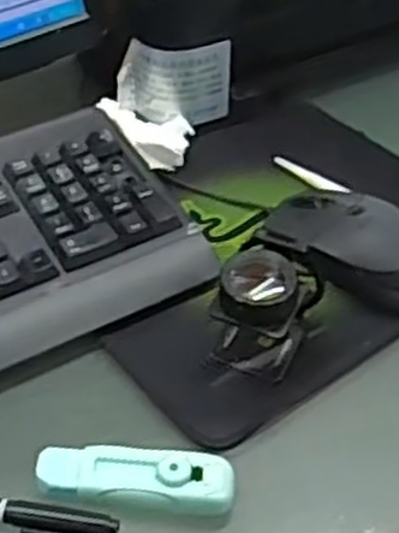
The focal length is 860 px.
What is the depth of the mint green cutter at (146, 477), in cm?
39.0
